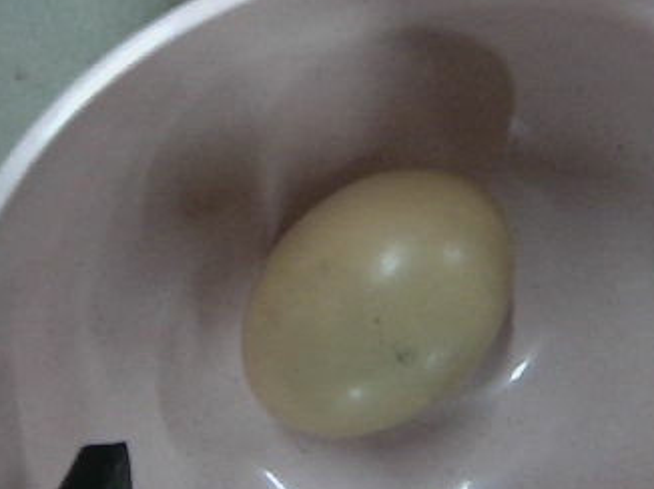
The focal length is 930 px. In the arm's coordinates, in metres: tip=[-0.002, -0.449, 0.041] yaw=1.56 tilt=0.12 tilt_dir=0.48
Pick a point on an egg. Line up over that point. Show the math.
Egg: at (378, 297)
Spot straight below the gripper: (399, 424)
Offset right in the picture ≈ -0.003 m
Offset up in the picture ≈ 0.027 m
Picture right, in the arm's axes = (cos(yaw), sin(yaw)) = (cos(1.56), sin(1.56)) = (0.011, 1.000)
Picture up, in the arm's axes = (-sin(yaw), cos(yaw)) = (-1.000, 0.011)
Move = offset right * picture right + offset up * picture up = -0.003 * (0.011, 1.000) + 0.027 * (-1.000, 0.011) = (-0.027, -0.003) m
Goal = tip + move = (-0.002, -0.449) + (-0.027, -0.003) = (-0.029, -0.452) m
Distance to move = sqrt((-0.027)^2 + (-0.003)^2) = 0.027 m
Lined up already (within 0.02 m)? 0.027 >= 0.02, so no
